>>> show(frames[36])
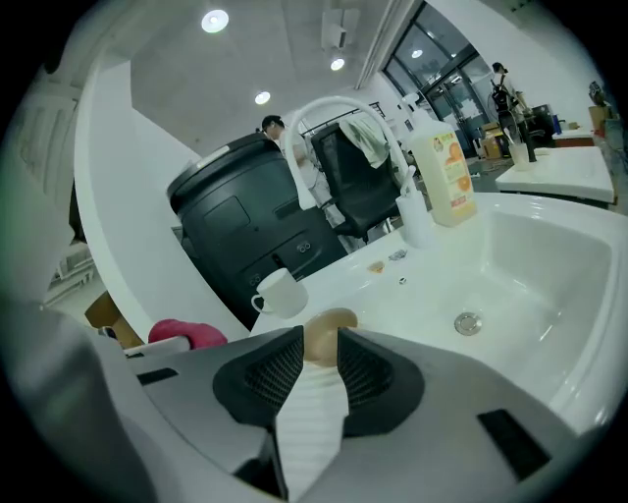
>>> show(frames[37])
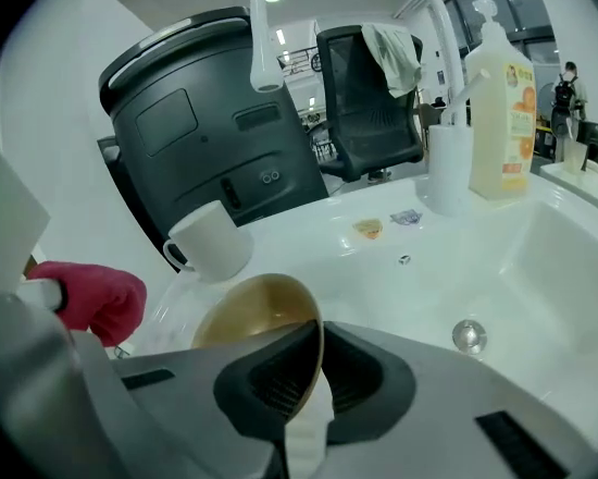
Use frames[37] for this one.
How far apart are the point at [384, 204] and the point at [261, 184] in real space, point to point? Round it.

0.34 m

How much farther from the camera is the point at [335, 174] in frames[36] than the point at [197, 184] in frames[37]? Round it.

0.35 m

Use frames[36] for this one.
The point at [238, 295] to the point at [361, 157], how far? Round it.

0.93 m

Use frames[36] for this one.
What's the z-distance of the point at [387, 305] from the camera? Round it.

0.24 m

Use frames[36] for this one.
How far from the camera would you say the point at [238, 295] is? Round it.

0.55 m

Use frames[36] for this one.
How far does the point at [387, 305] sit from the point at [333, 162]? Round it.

0.74 m

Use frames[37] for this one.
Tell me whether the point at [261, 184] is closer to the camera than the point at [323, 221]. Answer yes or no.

No

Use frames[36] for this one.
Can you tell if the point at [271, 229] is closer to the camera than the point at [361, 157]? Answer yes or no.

Yes

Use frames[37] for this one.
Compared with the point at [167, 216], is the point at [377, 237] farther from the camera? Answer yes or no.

No

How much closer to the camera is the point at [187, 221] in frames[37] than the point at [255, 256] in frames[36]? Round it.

0.34 m

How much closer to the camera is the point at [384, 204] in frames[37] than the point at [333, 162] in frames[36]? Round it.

0.48 m

